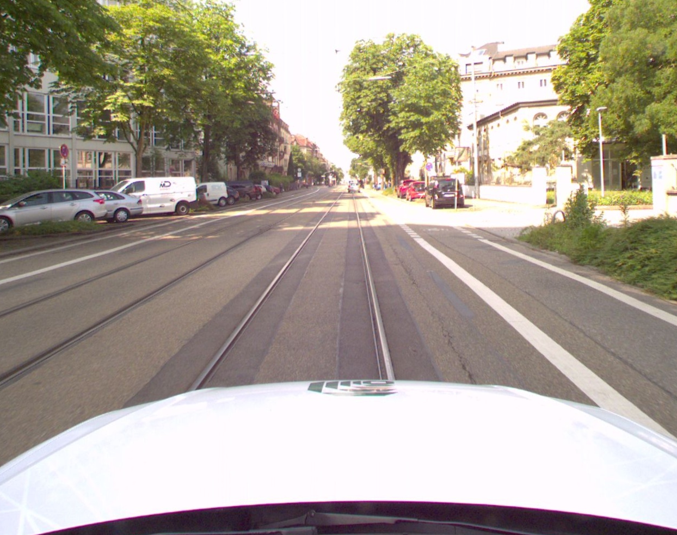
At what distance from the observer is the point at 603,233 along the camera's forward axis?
31.0ft

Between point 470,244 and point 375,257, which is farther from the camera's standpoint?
point 470,244

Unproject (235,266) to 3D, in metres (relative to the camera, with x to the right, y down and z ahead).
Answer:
(-1.85, -0.05, 9.56)

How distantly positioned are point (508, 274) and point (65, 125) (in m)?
38.0

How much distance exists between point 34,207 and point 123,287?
43.7 ft

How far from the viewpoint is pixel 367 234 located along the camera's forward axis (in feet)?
48.7

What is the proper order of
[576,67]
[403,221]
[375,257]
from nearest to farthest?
1. [375,257]
2. [403,221]
3. [576,67]

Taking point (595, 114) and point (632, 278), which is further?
point (595, 114)

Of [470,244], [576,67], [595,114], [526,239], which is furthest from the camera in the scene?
[576,67]

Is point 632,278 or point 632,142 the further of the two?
point 632,142

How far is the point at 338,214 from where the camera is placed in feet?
77.1

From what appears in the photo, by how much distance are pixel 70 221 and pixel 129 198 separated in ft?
19.7

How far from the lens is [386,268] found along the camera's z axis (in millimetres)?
9215

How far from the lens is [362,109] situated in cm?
5058

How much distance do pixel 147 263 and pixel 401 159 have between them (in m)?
45.9

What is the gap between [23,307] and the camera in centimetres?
687

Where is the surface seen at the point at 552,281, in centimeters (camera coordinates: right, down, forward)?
(317, 18, 792)

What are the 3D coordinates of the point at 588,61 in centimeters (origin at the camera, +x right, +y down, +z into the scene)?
(1777, -1444, 3557)

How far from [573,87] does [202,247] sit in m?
31.7

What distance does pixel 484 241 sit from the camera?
44.3 ft

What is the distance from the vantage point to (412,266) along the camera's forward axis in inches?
369

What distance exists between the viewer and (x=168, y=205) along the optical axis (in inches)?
1049

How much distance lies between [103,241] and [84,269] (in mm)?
5440
